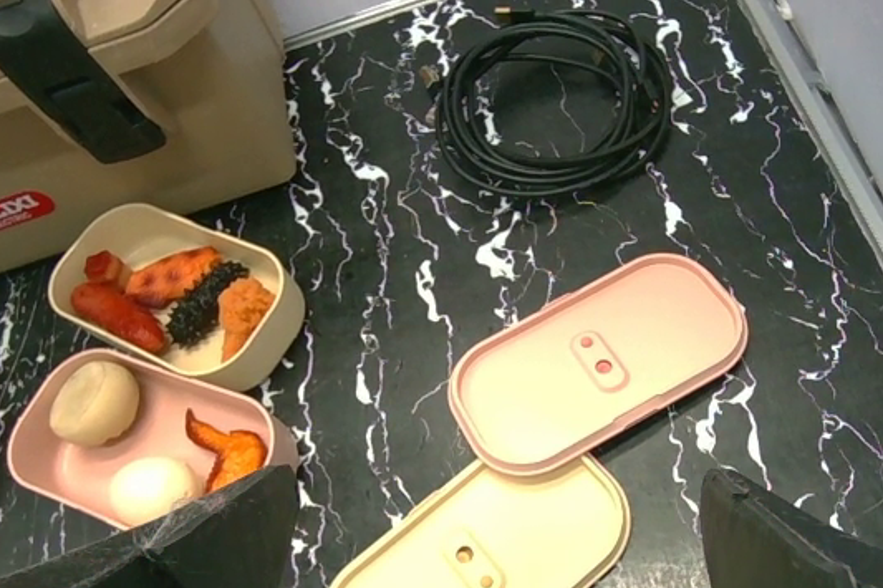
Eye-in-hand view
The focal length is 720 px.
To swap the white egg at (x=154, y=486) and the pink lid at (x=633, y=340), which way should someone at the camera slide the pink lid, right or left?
Left.
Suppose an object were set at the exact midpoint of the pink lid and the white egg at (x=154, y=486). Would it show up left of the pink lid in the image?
Yes.
